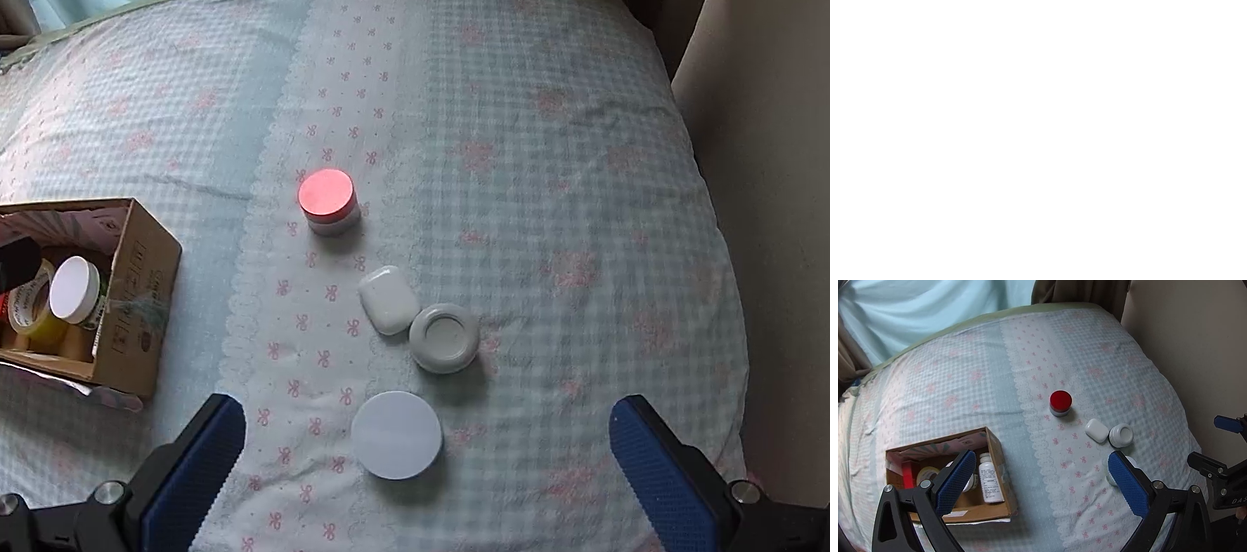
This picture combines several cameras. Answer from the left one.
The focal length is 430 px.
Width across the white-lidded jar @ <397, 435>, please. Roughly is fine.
68 mm
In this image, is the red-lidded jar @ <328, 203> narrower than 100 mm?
yes
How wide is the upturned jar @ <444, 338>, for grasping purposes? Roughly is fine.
55 mm
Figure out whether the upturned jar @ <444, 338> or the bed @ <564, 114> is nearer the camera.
the upturned jar
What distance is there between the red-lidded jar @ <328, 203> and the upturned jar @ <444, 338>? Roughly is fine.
161 mm
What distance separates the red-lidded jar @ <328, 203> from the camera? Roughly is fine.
380 mm
